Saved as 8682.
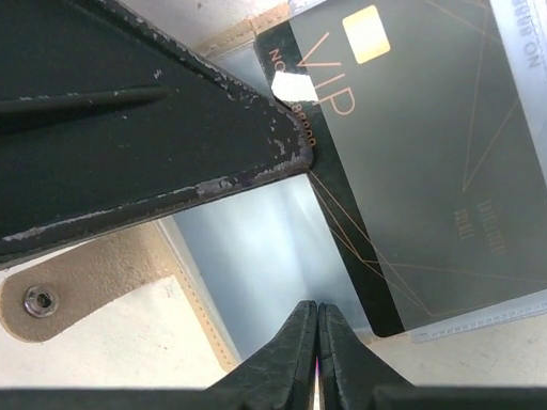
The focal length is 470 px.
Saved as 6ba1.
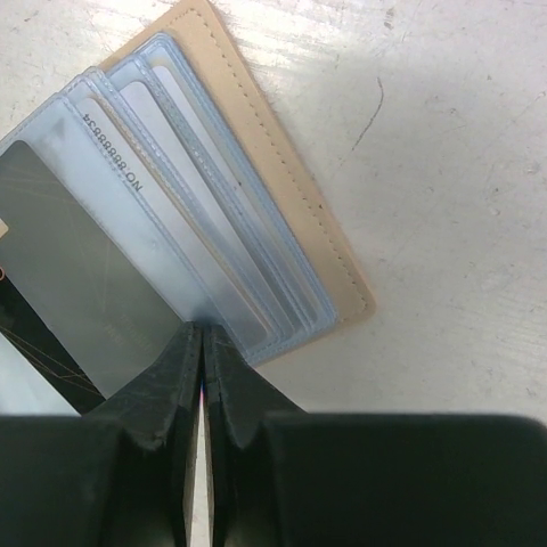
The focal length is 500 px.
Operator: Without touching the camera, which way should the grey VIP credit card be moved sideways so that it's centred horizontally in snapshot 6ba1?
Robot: right
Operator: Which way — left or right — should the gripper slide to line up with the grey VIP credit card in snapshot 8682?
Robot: right
